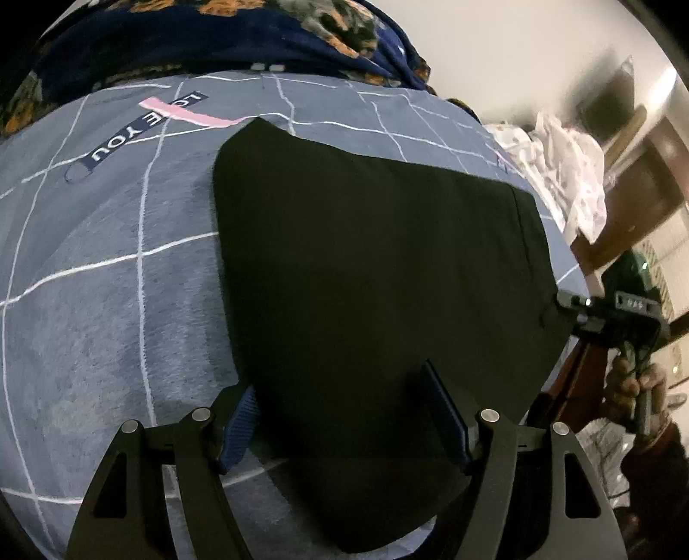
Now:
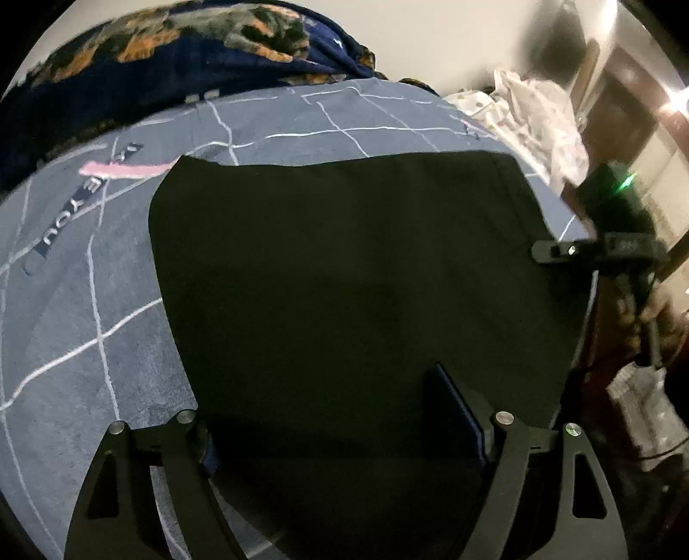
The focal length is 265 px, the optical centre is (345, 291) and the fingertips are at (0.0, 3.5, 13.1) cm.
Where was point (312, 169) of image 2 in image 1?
[365, 160]
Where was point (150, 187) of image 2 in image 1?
[217, 135]
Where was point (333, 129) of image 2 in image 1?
[381, 131]
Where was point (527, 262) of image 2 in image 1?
[526, 289]
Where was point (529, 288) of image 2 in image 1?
[522, 310]
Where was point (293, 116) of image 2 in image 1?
[349, 109]
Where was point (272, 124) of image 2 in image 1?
[329, 111]
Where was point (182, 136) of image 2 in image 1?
[247, 99]
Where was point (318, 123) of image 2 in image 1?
[369, 122]
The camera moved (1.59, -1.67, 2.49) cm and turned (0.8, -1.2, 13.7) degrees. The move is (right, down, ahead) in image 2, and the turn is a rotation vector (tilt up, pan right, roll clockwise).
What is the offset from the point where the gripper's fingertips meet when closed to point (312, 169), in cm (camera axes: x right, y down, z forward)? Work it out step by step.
Match in image 1: (365, 160)
Lens distortion: small
With the camera's turn undone = (365, 160) rotated by (-0.8, 1.2, -13.7) degrees = (339, 163)
Disparity in x = 339 − 312 = 27 px
Pixels from centre = 339 − 345 = -6 px
Depth = (focal length × move right − pixels from centre × move ahead) ÷ disparity = (265 × 1.59 − (-6) × 2.49) ÷ 27 = (421.35 − (-14.94)) ÷ 27 = 436.29 ÷ 27 = 16.2 cm
Right of the camera ≈ -2.2 cm
Down from the camera ≈ -8.2 cm
Offset = (right, down, depth) − fingertips = (-2.2, -8.2, 16.2) − (0.0, 3.5, 13.1) = (-2.2, -11.7, 3.1) cm
Between the fingers? no
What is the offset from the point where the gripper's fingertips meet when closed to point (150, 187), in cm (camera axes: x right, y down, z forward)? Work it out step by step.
Match in image 1: (217, 135)
Lens distortion: too large to triangulate
Depth by eye ≈ 14.8 cm
Right of the camera ≈ -14.7 cm
Down from the camera ≈ -7.8 cm
Offset = (right, down, depth) − fingertips = (-14.7, -7.8, 14.8) − (0.0, 3.5, 13.1) = (-14.7, -11.3, 1.7) cm
Between the fingers? no
